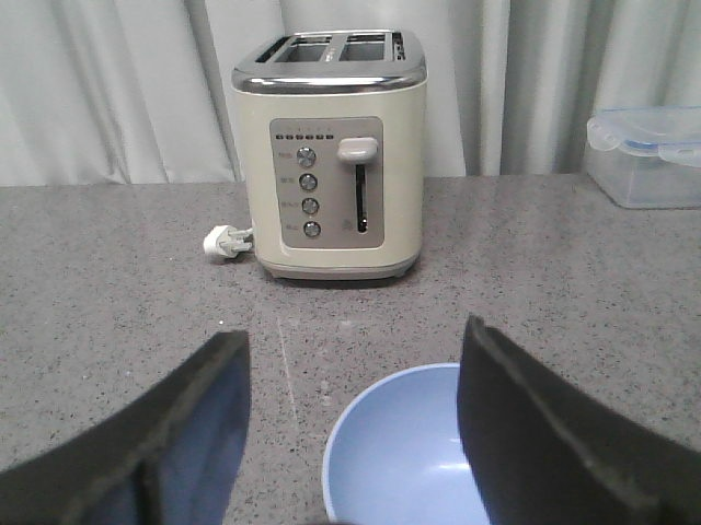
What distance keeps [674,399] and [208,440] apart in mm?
351

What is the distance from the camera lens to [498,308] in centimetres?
43.5

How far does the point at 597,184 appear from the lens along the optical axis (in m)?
0.633

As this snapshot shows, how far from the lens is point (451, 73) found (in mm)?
625

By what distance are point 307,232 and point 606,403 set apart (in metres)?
0.243

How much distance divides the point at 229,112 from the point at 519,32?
0.352 meters

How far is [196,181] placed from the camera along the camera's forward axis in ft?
2.276

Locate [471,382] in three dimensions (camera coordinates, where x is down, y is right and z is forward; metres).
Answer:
(0.029, 0.024, 0.108)

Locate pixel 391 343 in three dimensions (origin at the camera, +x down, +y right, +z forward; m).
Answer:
(0.079, 0.030, 0.402)

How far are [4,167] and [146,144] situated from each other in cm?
19.2

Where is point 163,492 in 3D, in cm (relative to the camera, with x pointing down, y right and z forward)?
(3.5, -2.5, 7.4)

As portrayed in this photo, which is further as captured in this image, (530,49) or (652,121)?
(530,49)

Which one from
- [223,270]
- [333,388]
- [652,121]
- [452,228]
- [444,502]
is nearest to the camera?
[444,502]

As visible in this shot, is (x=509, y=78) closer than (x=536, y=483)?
No

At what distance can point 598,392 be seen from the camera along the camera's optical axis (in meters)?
0.353

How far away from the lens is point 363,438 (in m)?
0.280

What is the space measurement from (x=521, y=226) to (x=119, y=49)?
0.488 metres

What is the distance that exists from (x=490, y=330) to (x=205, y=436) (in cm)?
5.8

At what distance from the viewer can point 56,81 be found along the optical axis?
2.088 feet

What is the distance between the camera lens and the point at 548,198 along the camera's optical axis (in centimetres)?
60.9

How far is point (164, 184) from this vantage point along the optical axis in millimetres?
692

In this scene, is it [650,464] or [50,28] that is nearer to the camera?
[650,464]

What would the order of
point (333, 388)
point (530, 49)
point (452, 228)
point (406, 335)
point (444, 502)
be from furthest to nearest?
point (530, 49) > point (452, 228) > point (406, 335) > point (333, 388) > point (444, 502)
